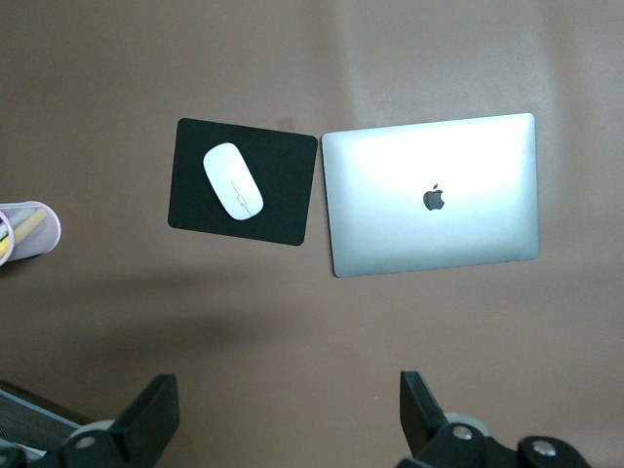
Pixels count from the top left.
Query: Estimate how far the silver-grey laptop seen at (434,195) lies from pixel (188,75) in the physical scene. Answer in a sentence.
Result: The vector from pixel (188,75) to the silver-grey laptop seen at (434,195) has a length of 0.392 m.
Query: What is the distance between the camera and pixel (461,353)? Answer in a sentence.
Result: From the lens, pixel (461,353) is about 0.577 m away.
Query: depth from camera for pixel (188,75)
Answer in a sentence.
Result: Pixel (188,75) lies at roughly 0.537 m from the camera.
Query: what is distance of the silver-grey laptop seen at (434,195) to the camera
Answer in a sentence.
Result: The distance between the lens and the silver-grey laptop seen at (434,195) is 0.545 m.
Query: depth from camera for pixel (132,288)
Answer in a sentence.
Result: Pixel (132,288) has a depth from the camera of 0.576 m.
Query: Could you estimate how far pixel (226,327) is from the camera? Answer in a sentence.
Result: In this image, the depth of pixel (226,327) is roughly 0.580 m.
Query: Tell me how far into the scene pixel (483,159) sits, measured from the camera. Answer in a sentence.
Result: The scene depth at pixel (483,159) is 0.538 m.
